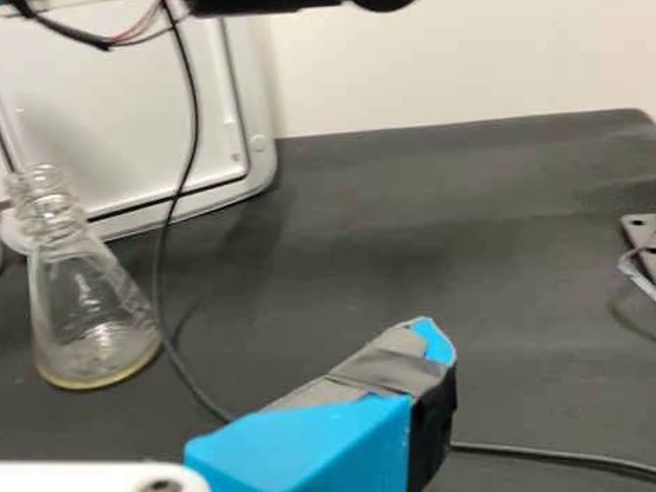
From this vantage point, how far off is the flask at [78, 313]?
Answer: ~37.7 cm.
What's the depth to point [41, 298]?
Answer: ~37.4 cm.
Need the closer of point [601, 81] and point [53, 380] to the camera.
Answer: Point [53, 380].
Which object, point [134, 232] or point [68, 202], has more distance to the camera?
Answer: Point [134, 232].
